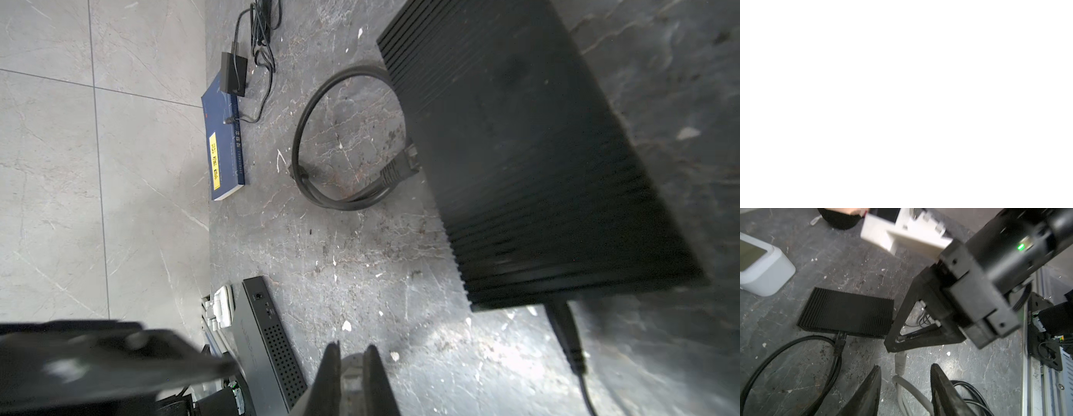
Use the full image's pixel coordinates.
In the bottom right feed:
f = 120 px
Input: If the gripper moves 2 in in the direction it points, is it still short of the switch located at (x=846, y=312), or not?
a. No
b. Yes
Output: b
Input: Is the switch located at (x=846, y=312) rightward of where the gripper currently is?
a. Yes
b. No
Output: b
